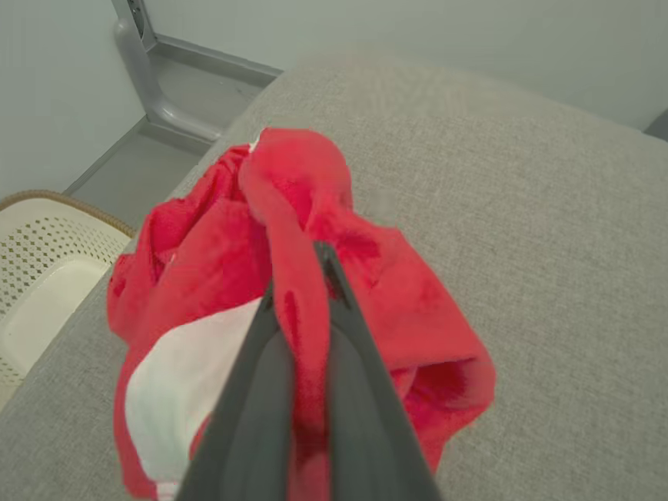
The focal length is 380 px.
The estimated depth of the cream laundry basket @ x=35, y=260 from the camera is 531 mm.
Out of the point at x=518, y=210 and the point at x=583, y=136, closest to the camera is the point at x=518, y=210.
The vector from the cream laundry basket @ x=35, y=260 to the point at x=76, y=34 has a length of 339 mm.
